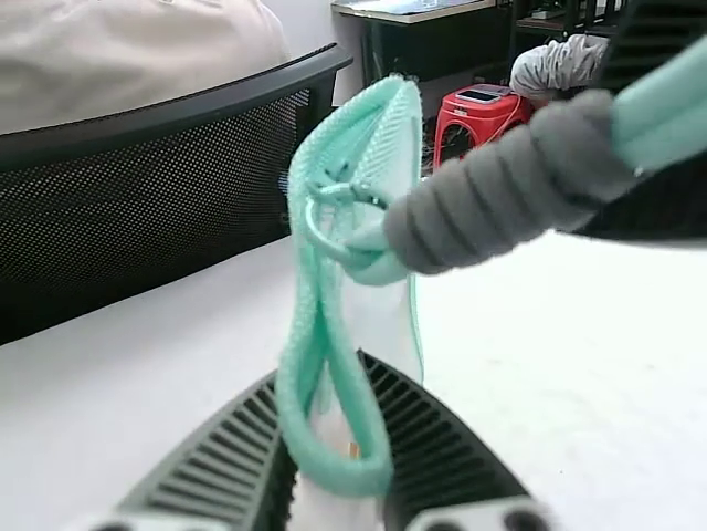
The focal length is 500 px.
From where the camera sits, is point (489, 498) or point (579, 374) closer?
point (489, 498)

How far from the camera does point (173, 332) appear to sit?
42.8cm

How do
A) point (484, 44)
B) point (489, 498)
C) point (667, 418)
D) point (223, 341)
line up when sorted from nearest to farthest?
point (489, 498) → point (667, 418) → point (223, 341) → point (484, 44)

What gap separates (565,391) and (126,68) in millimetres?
464

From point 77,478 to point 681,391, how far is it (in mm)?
388

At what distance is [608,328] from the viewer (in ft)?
1.158

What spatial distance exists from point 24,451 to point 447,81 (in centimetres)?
227.2

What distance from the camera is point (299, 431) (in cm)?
10.0

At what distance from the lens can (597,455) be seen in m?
0.284

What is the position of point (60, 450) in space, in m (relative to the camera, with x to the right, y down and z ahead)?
(-0.205, 0.127, 0.349)

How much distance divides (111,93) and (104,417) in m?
0.293

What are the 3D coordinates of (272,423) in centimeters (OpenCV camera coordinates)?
(-1.7, 3.2, 10.2)

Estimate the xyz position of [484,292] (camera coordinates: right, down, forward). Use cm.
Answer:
(10.4, 1.9, 40.0)

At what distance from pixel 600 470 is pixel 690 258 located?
0.697 feet

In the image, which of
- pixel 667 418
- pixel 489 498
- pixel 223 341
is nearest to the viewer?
pixel 489 498

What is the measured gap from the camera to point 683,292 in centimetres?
36.8

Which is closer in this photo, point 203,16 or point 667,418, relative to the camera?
point 667,418

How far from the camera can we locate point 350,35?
222.8 cm

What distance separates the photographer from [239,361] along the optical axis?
1.274ft

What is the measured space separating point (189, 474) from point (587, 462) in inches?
10.31

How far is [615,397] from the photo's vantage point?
1.016 ft

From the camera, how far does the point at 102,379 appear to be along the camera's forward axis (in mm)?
397

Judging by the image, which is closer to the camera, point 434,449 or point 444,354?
point 434,449
